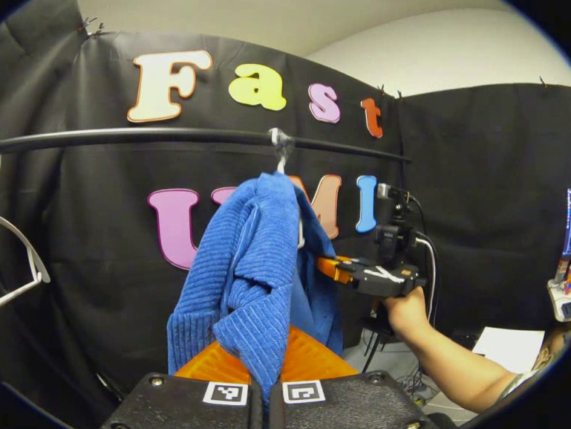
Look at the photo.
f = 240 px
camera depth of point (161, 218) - 0.623 m
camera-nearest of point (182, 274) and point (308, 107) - Point (182, 274)
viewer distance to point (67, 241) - 0.452 m
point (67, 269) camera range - 0.450 m
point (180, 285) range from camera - 0.659 m
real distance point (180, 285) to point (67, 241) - 0.386 m
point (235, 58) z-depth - 0.665 m
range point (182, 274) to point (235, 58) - 0.863 m
